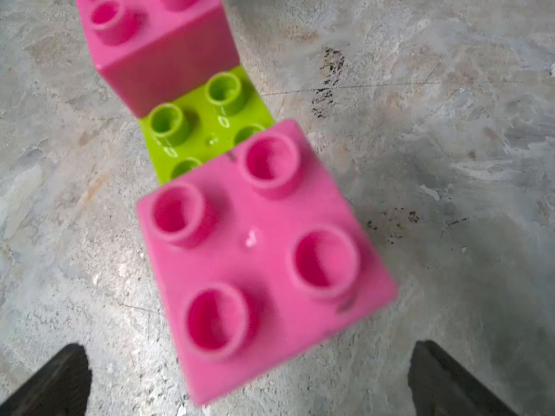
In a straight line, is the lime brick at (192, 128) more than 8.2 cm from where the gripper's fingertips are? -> No.
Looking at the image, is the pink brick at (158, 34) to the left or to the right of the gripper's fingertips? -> left
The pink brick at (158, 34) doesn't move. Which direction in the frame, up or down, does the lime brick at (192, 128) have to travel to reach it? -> up
